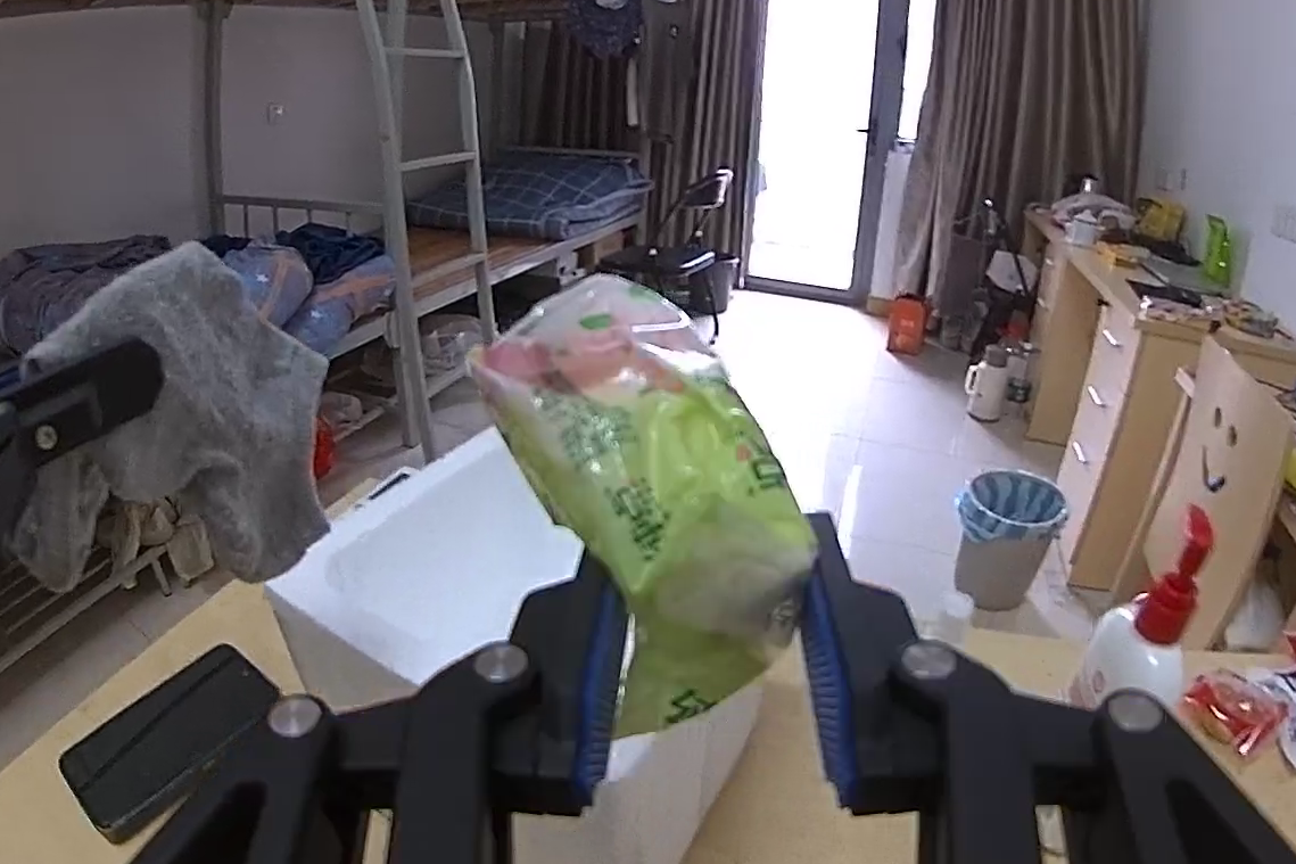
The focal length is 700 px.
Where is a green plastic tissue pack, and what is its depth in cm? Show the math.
Position in the image: (625, 426)
Opposite edges: (566, 527), (767, 446)
Size in the image = sqrt((767 - 566)^2 + (527 - 446)^2) = 217 px
Real size: about 3.3 cm
Distance = focal length * real size / size in the image = 700 * 3.3 / 217 = 10.6 cm
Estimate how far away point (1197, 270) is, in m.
1.974
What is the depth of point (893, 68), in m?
3.322
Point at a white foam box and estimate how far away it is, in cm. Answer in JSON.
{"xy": [415, 579], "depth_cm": 30.1}
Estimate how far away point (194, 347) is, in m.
0.145
